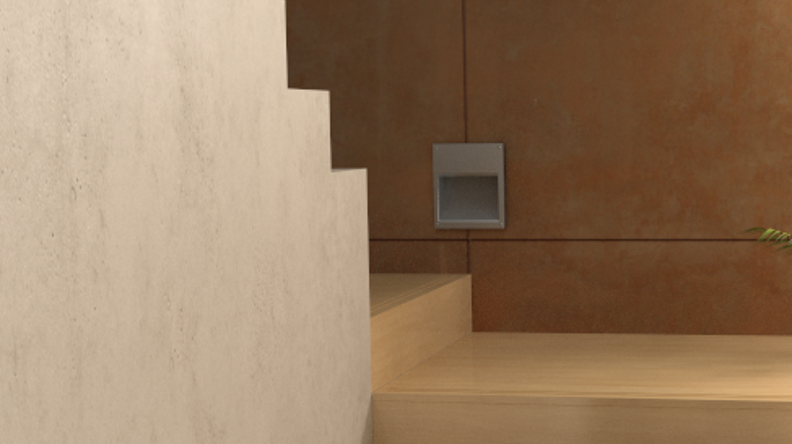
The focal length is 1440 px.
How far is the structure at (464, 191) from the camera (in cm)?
445.3
